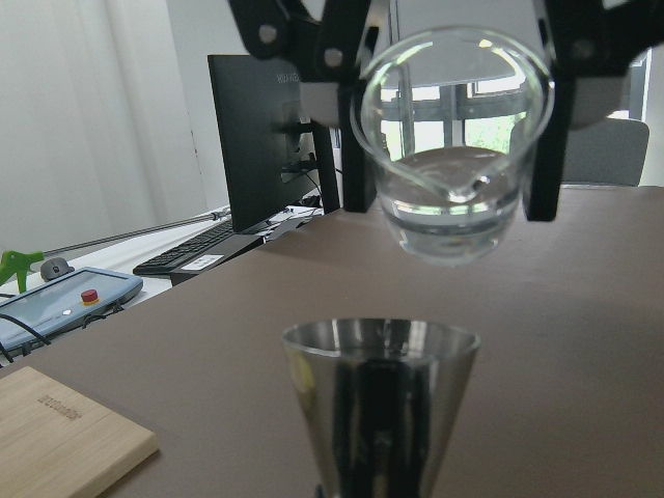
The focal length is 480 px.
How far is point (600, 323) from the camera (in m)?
0.53
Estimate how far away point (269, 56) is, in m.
0.14
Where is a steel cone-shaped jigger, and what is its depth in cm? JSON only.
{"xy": [379, 383], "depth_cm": 9.6}
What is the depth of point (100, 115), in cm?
254.4
